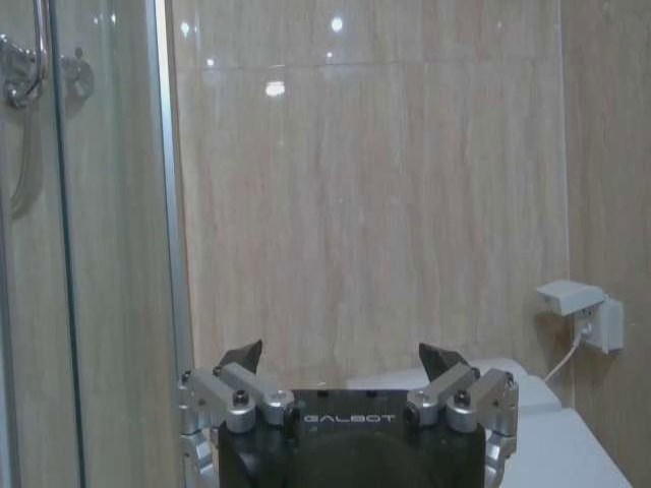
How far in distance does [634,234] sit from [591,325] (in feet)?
0.634

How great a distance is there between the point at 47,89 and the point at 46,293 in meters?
0.204

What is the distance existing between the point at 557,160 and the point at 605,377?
1.536 feet

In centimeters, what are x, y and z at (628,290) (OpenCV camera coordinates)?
(73.6, 7.9, 79.2)

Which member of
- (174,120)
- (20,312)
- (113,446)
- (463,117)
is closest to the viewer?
(20,312)

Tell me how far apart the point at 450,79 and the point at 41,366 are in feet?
3.221

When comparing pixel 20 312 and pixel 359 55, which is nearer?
pixel 20 312

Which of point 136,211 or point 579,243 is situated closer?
point 136,211

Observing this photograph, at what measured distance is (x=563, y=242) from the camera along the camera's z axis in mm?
957

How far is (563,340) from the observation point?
93.1cm

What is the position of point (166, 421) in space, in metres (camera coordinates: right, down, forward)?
(-0.385, 0.311, 0.776)

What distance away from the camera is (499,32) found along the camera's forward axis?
921mm

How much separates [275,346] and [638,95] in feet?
3.203

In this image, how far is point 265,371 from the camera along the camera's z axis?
855 mm

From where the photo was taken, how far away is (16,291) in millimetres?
400

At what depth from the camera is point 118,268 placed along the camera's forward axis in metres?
0.604

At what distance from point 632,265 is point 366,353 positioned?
0.665 metres

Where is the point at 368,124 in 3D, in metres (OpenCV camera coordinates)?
(0.110, -0.250, 0.890)

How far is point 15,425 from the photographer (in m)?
0.388

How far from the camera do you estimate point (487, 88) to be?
0.924 metres

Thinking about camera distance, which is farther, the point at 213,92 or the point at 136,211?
the point at 213,92

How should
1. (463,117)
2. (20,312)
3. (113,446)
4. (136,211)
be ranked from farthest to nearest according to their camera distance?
(463,117) → (136,211) → (113,446) → (20,312)

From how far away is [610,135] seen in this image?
815mm
